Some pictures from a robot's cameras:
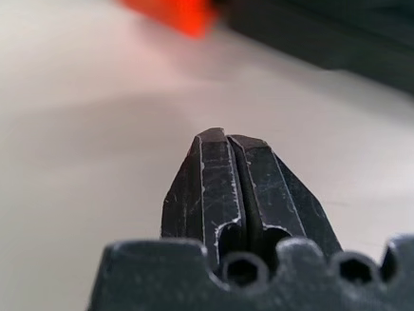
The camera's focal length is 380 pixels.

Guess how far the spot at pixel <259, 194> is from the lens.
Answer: ~7 cm.
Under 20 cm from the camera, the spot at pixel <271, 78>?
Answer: Yes.
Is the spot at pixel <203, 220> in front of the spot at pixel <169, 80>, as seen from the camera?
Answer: Yes.
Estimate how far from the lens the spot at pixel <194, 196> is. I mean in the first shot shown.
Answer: ~7 cm.
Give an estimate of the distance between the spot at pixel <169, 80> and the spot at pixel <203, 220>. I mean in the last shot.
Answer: ~8 cm.
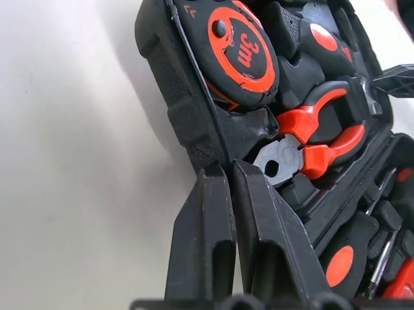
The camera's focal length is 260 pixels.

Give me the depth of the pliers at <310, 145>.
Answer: ~14 cm.
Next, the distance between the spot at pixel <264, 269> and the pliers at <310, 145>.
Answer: ~10 cm.
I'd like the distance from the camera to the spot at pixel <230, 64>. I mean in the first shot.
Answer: ~13 cm.
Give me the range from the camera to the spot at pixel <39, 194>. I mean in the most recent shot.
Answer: ~10 cm.
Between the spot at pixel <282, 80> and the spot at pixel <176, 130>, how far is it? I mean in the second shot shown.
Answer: ~7 cm.
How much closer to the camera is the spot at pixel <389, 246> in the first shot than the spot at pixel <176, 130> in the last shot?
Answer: 5 cm.
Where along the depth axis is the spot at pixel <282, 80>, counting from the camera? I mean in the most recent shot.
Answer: ~14 cm.
